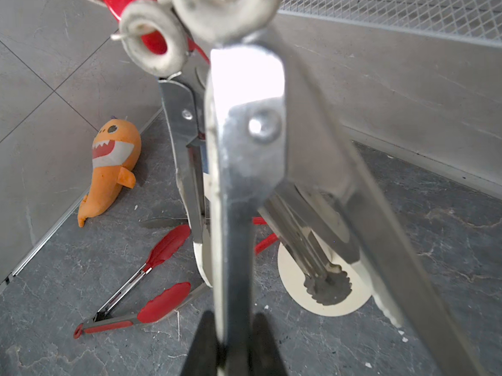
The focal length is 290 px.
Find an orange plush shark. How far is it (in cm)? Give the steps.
Position in the image: (115, 148)
Edges: (93, 171), (135, 180)
Size in pixels = sqrt((135 - 93)**2 + (180 - 171)**2) = 43 px
True size ~ 8.4 cm
Distance from the camera = focal length * true size / size in pixels = 290 * 8.4 / 43 = 56.7 cm
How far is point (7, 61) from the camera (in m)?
0.55
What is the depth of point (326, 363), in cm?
35.6
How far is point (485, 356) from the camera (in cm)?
31.1
